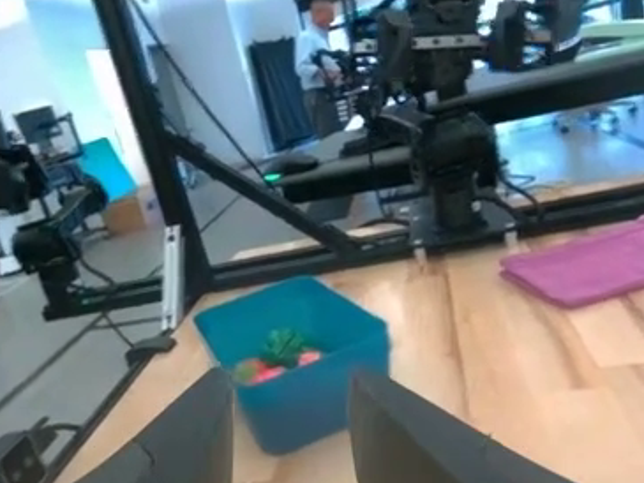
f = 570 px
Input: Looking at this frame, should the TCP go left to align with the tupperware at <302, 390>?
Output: No.
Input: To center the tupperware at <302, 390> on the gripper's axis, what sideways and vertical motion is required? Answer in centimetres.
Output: 3.1 cm to the right and 15.8 cm down.
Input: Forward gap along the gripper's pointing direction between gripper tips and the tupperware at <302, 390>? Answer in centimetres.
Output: Roughly 26.2 cm.
